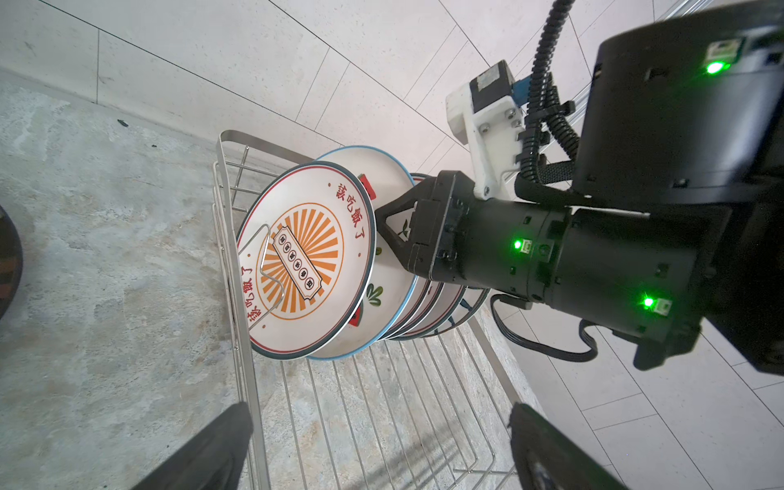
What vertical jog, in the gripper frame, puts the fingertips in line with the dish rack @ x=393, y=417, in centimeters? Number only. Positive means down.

23.4

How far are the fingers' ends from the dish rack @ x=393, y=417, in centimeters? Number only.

28.8

